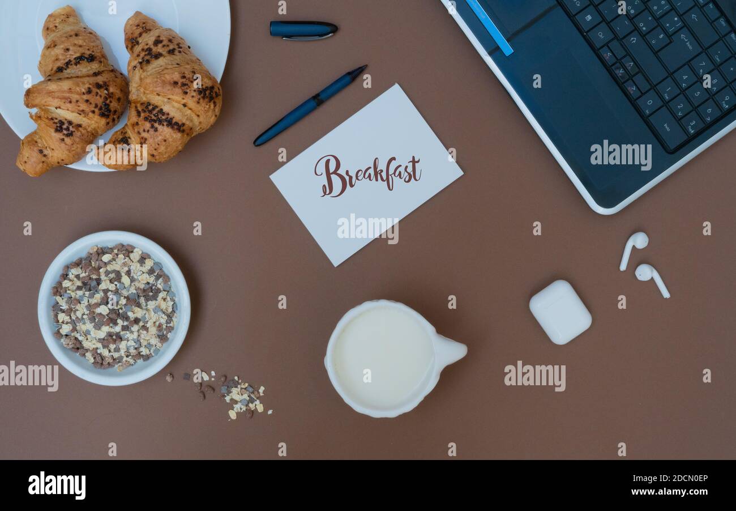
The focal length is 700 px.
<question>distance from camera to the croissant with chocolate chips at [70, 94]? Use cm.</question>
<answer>59 cm</answer>
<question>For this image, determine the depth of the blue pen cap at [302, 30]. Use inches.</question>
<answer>26 in</answer>
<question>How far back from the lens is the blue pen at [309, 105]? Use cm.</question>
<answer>66 cm</answer>
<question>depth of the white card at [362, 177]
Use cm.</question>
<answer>67 cm</answer>
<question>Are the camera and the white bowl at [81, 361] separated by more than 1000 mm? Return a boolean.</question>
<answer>False</answer>
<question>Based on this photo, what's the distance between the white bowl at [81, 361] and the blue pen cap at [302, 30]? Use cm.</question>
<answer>37 cm</answer>
